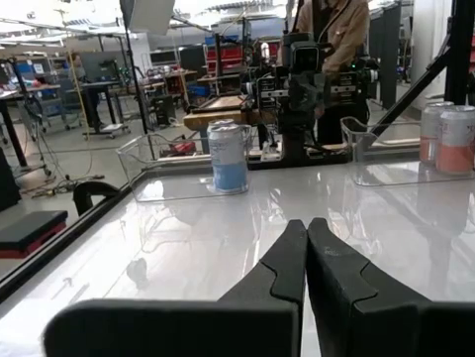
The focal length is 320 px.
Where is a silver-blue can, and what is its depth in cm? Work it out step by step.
Position in the image: (228, 156)
Edges: (212, 158), (245, 156)
Size in pixels = √((245 − 212)² + (158 − 156)²) = 33 px
Real size ≈ 6.5 cm
Depth = focal length × real size ÷ size in pixels = 320 × 6.5 ÷ 33 = 63.0 cm
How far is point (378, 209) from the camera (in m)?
0.53
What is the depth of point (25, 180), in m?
3.20
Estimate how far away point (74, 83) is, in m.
4.14
